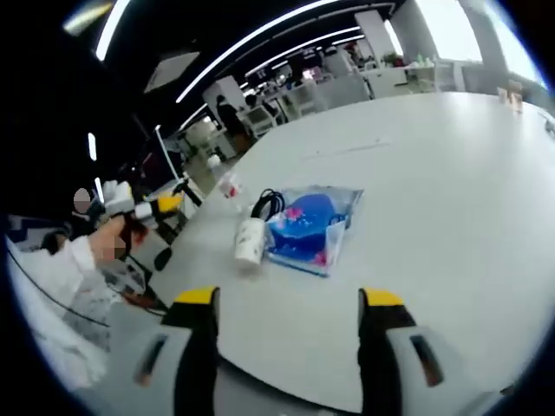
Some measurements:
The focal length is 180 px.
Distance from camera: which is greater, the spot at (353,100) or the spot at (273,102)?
The spot at (273,102).
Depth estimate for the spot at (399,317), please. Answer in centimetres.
6.1 centimeters.
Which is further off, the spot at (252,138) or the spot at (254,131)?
The spot at (252,138).
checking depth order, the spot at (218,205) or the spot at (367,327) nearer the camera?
The spot at (367,327).
